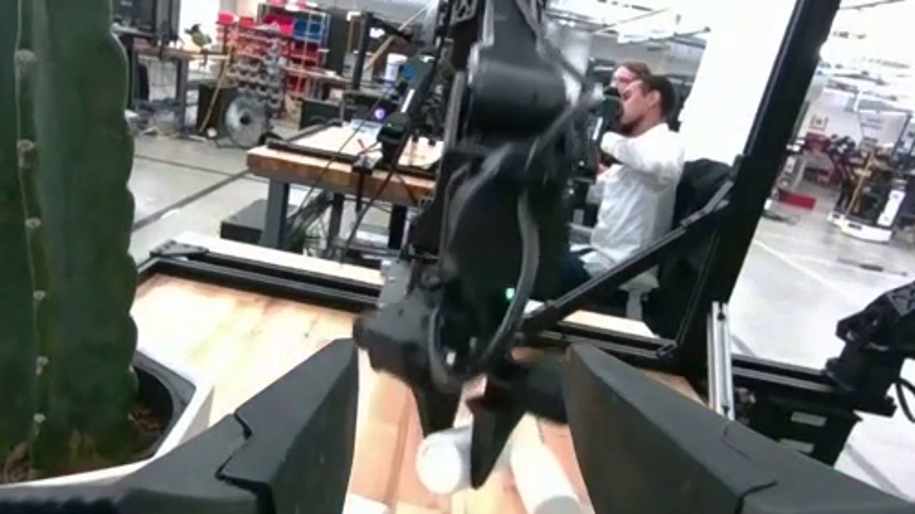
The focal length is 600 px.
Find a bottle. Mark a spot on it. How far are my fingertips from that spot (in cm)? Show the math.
Where the fingertips would meet: pixel (470, 375), depth ≈ 11.0 cm
Bottle: pixel (449, 461), depth ≈ 39.8 cm
Forward = object depth - fingertip depth = 39.8 - 11.0 = 28.8 cm
Right of the fingertips ≈ 1.3 cm
Down from the fingertips ≈ 10.8 cm
Straight-line distance = sqrt(forward^2 + right^2 + down^2) = sqrt(28.8^2 + 1.3^2 + 10.8^2) = 30.8 cm
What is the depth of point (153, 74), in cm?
588.1
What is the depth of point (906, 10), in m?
4.640
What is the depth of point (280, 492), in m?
0.064
